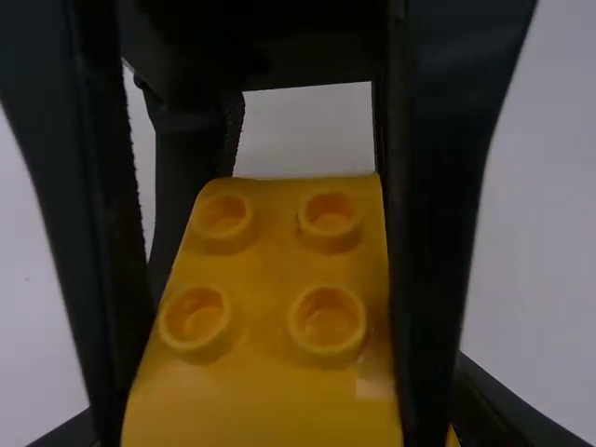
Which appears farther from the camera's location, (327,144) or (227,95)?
(327,144)

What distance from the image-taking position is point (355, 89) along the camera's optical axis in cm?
19.0

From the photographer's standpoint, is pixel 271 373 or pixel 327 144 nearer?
pixel 271 373

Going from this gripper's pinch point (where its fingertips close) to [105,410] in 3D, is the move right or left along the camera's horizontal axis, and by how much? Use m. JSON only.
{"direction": "left", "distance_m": 0.028}

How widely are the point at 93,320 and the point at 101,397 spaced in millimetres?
13

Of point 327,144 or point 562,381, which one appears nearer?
point 562,381

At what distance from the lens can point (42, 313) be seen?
0.124 metres

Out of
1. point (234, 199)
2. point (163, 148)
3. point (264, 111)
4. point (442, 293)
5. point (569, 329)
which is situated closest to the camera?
point (442, 293)

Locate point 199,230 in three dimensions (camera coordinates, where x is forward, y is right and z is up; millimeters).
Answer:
(59, -17, -1)

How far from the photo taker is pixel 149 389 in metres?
0.046

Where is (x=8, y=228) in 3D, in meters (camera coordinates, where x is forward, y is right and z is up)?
(0.150, -0.124, -0.001)

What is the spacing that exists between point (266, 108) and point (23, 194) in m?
0.119

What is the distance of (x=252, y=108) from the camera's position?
18.8cm

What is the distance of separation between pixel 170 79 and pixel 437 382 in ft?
0.246

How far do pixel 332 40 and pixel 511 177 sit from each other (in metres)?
0.099

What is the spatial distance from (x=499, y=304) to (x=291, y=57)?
9.4 centimetres

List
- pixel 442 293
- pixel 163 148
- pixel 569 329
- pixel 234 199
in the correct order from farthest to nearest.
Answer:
pixel 569 329, pixel 163 148, pixel 234 199, pixel 442 293

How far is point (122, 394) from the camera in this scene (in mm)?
49

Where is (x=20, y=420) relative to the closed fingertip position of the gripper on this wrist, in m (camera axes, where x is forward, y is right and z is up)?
(0.008, -0.082, -0.021)

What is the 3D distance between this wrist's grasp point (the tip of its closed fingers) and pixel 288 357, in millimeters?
51

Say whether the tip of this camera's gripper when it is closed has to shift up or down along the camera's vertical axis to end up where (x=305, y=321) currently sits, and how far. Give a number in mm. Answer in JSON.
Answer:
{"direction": "up", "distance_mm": 22}

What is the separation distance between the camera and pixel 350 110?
7.08 inches

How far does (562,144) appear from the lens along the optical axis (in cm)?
15.3

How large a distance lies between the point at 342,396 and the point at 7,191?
0.189 m

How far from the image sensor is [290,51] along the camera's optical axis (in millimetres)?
88

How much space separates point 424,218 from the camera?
0.128ft

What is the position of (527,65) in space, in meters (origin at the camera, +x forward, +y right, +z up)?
(0.191, 0.118, 0.086)
